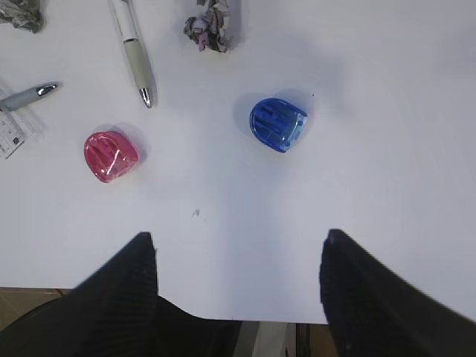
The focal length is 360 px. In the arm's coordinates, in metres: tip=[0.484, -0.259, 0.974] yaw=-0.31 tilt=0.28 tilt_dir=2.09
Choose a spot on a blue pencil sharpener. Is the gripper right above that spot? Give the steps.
Blue pencil sharpener: pixel (277, 122)
Going straight down, the gripper lands at: (276, 148)
Gap right in the picture ≈ -0.001 m
Gap up in the picture ≈ 0.019 m
Picture right, in the arm's axes = (cos(yaw), sin(yaw)) = (cos(-0.31), sin(-0.31)) = (0.952, -0.305)
Picture up, in the arm's axes = (-sin(yaw), cos(yaw)) = (0.305, 0.952)
Move = gap right * picture right + gap up * picture up = -0.001 * (0.952, -0.305) + 0.019 * (0.305, 0.952) = (0.005, 0.018) m
Goal = tip + move = (0.484, -0.259) + (0.005, 0.018) = (0.489, -0.241) m
Distance to move = sqrt(0.005^2 + 0.018^2) = 0.019 m
Lined up (within 0.02 m)? 0.019 < 0.02, so yes
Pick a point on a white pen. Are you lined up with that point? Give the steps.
White pen: pixel (134, 52)
Going straight down, the gripper lands at: (276, 148)
Gap right in the picture ≈ -0.116 m
Gap up in the picture ≈ 0.070 m
Picture right, in the arm's axes = (cos(yaw), sin(yaw)) = (cos(-0.31), sin(-0.31)) = (0.952, -0.305)
Picture up, in the arm's axes = (-sin(yaw), cos(yaw)) = (0.305, 0.952)
Move = gap right * picture right + gap up * picture up = -0.116 * (0.952, -0.305) + 0.070 * (0.305, 0.952) = (-0.089, 0.102) m
Goal = tip + move = (0.484, -0.259) + (-0.089, 0.102) = (0.395, -0.157) m
Distance to move = sqrt((-0.089)^2 + 0.102^2) = 0.135 m
Lined up (within 0.02 m)? 0.135 >= 0.02, so no
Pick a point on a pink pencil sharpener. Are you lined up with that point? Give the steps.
Pink pencil sharpener: pixel (111, 155)
Going straight down, the gripper lands at: (276, 148)
Gap right in the picture ≈ -0.135 m
Gap up in the picture ≈ -0.012 m
Picture right, in the arm's axes = (cos(yaw), sin(yaw)) = (cos(-0.31), sin(-0.31)) = (0.952, -0.305)
Picture up, in the arm's axes = (-sin(yaw), cos(yaw)) = (0.305, 0.952)
Move = gap right * picture right + gap up * picture up = -0.135 * (0.952, -0.305) + (-0.012) * (0.305, 0.952) = (-0.132, 0.030) m
Goal = tip + move = (0.484, -0.259) + (-0.132, 0.030) = (0.352, -0.229) m
Distance to move = sqrt((-0.132)^2 + 0.030^2) = 0.135 m
Lined up (within 0.02 m)? 0.135 >= 0.02, so no
